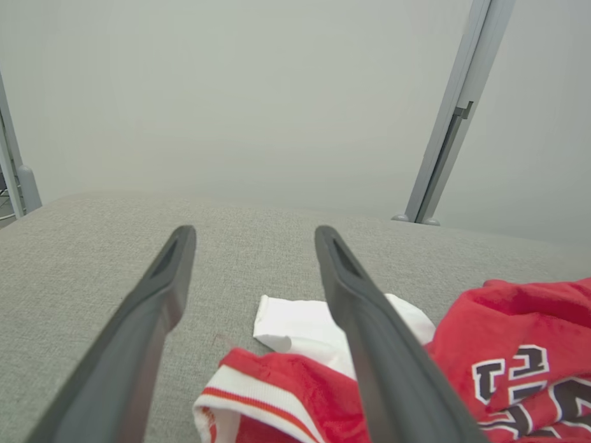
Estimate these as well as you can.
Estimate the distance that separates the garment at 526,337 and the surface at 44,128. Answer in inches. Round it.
37 inches
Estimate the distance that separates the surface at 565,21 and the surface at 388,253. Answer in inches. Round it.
22 inches
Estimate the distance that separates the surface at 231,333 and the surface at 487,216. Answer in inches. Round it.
28 inches
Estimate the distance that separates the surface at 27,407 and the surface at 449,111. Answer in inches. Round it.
29 inches
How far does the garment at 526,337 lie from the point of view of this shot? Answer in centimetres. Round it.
20 centimetres
